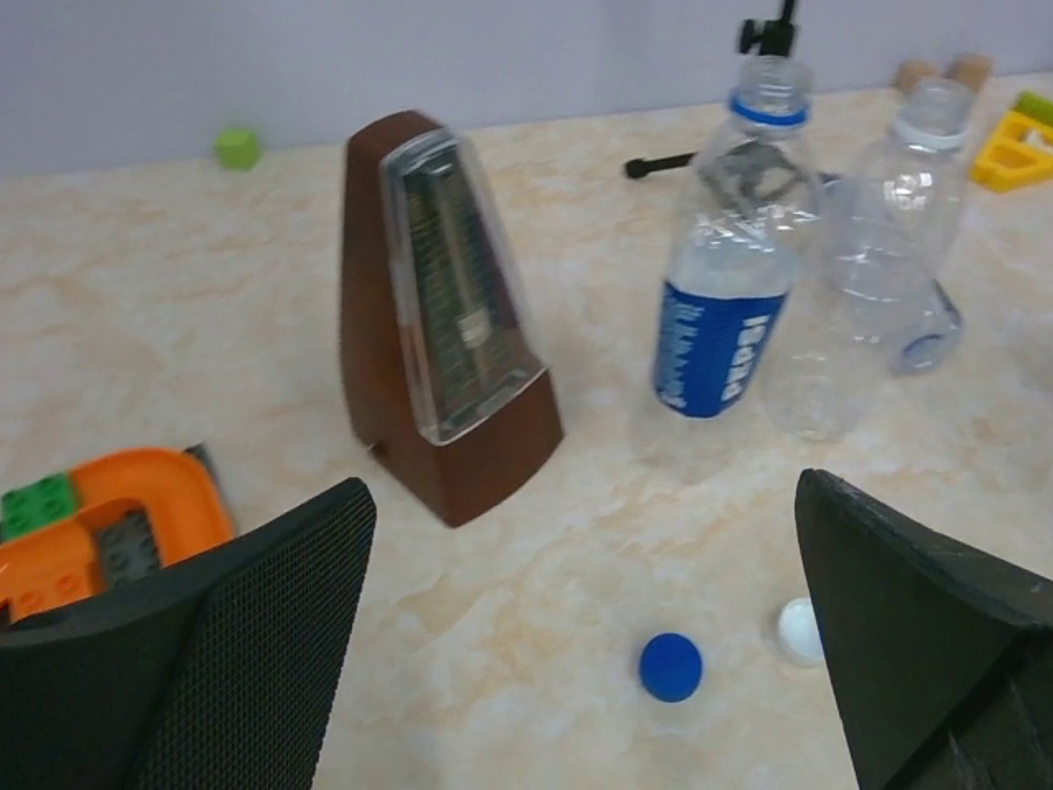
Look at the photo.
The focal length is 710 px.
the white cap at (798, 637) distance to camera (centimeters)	34.4
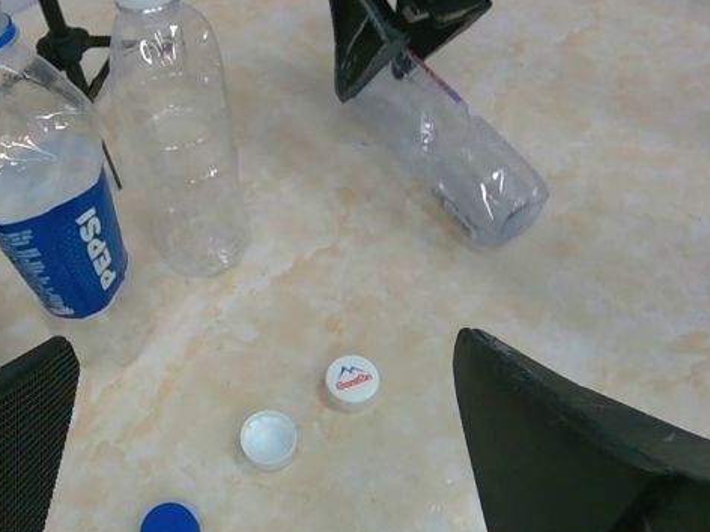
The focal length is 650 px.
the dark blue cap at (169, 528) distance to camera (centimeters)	33.4
